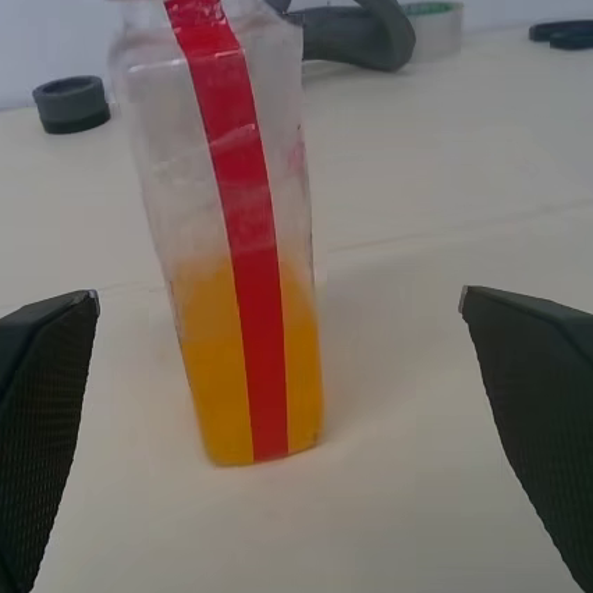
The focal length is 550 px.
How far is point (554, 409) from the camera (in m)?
0.07
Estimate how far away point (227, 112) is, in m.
0.12
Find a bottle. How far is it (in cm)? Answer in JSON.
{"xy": [205, 57], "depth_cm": 11.9}
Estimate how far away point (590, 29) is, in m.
0.55
